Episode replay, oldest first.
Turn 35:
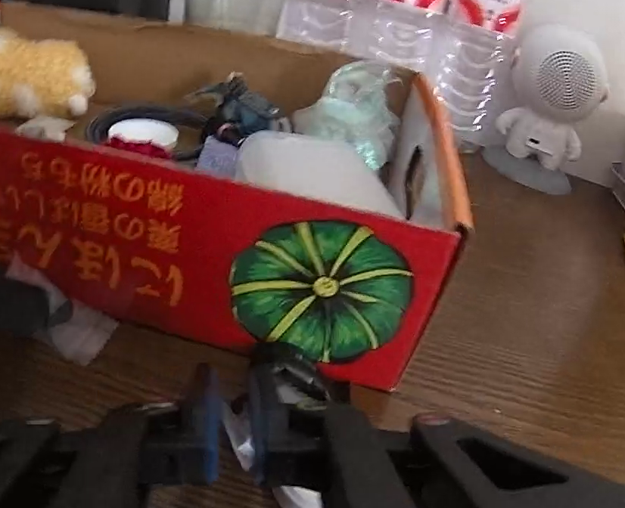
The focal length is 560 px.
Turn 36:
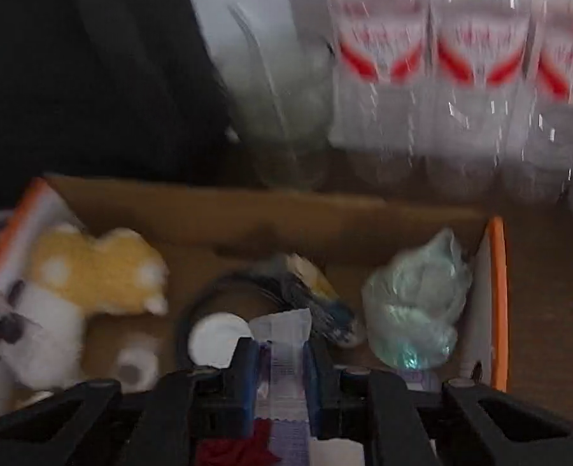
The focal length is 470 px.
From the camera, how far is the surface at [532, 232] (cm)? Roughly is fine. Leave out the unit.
33

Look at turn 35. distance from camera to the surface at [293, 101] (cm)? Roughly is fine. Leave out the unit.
38

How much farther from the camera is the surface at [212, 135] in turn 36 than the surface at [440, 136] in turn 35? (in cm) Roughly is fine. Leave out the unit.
14

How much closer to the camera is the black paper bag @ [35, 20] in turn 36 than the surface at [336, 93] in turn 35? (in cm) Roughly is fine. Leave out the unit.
10

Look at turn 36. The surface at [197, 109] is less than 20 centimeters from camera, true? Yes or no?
No

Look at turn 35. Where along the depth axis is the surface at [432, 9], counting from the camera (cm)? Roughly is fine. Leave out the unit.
41

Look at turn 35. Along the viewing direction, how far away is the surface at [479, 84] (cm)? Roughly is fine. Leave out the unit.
44

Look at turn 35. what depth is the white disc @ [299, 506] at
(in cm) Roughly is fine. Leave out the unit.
15

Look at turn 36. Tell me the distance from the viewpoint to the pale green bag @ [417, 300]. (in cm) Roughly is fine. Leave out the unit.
25

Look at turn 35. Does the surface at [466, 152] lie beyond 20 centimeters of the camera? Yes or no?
Yes

